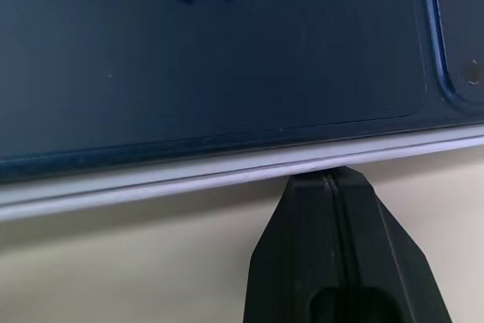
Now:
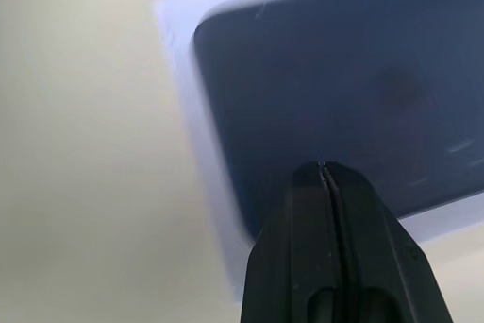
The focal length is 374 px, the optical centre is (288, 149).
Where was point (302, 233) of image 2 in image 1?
on the gripper
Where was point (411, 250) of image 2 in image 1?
on the gripper
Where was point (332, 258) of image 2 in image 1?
on the gripper
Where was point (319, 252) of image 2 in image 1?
on the gripper
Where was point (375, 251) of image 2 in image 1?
on the gripper
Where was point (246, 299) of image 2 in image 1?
on the gripper
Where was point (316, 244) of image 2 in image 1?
on the gripper
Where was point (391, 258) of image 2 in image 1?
on the gripper
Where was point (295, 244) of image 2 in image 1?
on the gripper
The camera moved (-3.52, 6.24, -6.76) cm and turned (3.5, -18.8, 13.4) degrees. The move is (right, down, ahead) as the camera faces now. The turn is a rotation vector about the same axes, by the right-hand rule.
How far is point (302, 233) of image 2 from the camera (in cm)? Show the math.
In image 1: it moves with the camera, so can't triangulate
Depth by eye: about 6.6 cm
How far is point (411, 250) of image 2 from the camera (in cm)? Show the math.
In image 1: it moves with the camera, so can't triangulate
Depth by eye: about 6.5 cm
